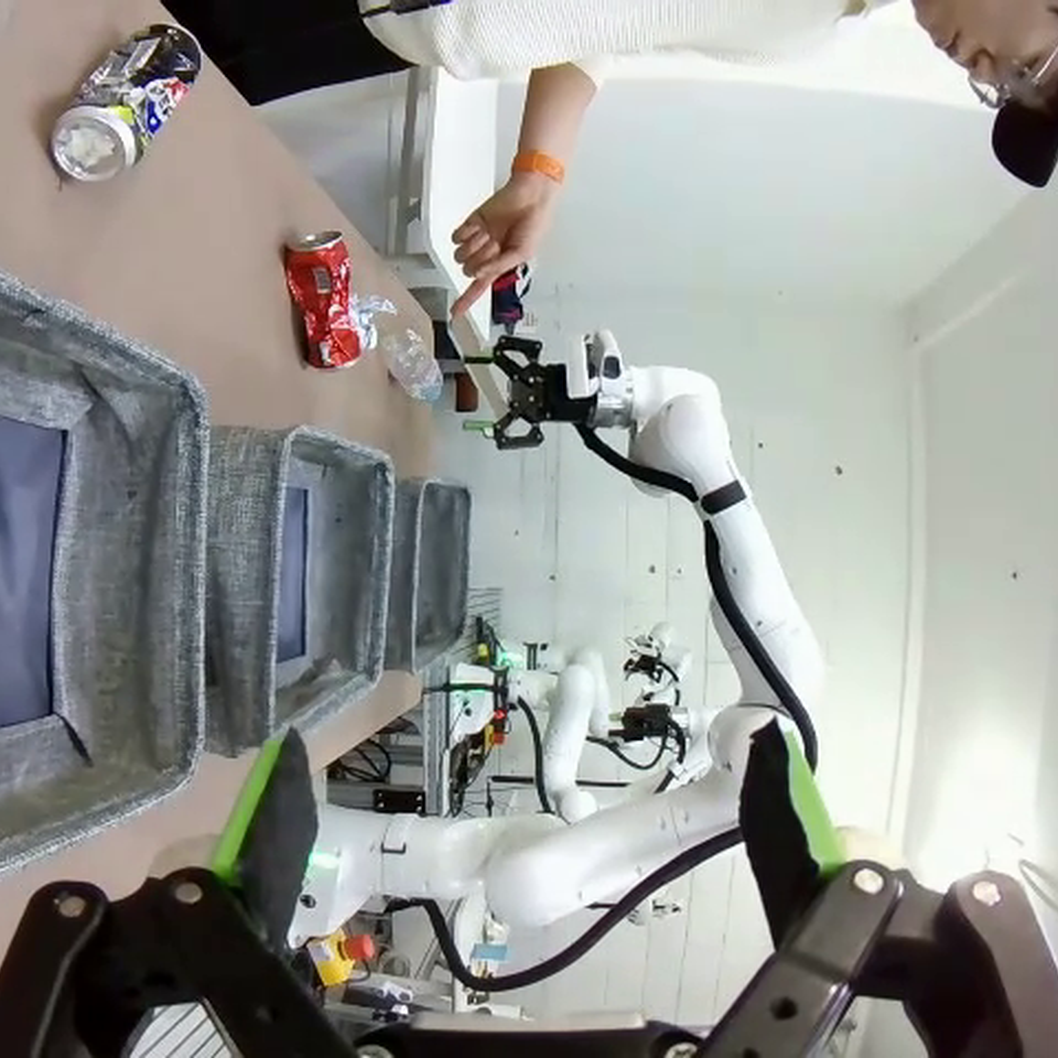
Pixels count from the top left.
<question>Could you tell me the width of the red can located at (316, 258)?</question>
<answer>4.9 cm</answer>
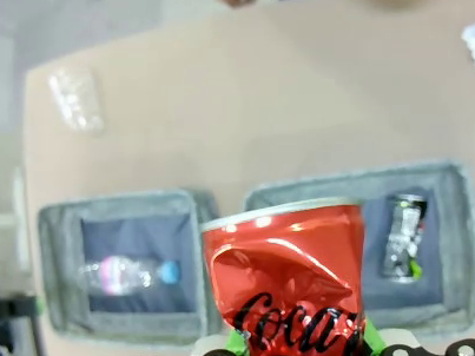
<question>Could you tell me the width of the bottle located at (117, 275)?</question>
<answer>5.5 cm</answer>
